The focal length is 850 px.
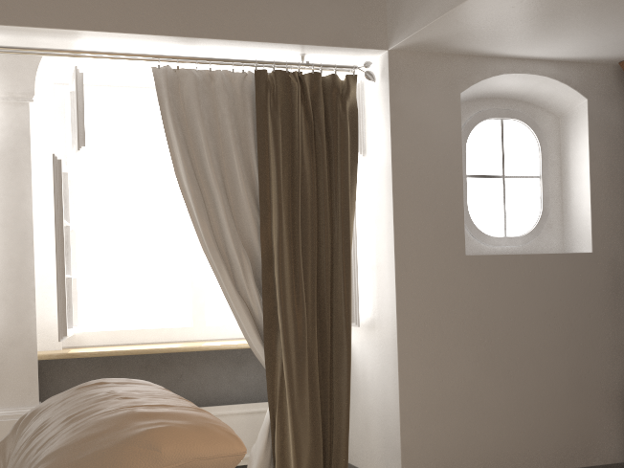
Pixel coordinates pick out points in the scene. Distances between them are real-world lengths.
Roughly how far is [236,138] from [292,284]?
2.57ft

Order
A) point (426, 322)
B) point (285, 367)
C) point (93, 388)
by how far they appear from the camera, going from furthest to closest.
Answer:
point (426, 322) → point (285, 367) → point (93, 388)

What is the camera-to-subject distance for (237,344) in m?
4.71

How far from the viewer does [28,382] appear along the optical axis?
165 inches

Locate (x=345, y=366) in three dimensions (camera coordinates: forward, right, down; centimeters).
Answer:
(428, 17, 67)

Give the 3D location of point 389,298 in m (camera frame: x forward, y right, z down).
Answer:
(4.41, 0.40, 0.33)

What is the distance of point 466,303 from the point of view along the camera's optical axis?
4.48m

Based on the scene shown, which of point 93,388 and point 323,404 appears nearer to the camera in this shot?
point 93,388

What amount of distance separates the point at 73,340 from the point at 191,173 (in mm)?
1300

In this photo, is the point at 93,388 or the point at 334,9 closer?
the point at 93,388

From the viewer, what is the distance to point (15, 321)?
4189mm

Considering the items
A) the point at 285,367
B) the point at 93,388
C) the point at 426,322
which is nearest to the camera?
the point at 93,388

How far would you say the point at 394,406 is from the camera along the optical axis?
4.35 m

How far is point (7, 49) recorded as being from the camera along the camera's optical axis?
12.7 ft

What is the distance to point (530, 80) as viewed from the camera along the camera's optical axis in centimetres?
478

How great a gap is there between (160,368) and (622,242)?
2.71 m

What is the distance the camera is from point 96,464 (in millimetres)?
1323

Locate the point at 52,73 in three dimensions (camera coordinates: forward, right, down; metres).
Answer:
(4.59, -1.40, -0.86)

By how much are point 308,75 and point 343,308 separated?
1198 millimetres

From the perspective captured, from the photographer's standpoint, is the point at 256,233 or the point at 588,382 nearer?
the point at 256,233

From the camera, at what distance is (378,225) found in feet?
14.9

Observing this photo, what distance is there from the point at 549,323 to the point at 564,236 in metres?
0.62

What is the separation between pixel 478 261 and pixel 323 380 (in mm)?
1032
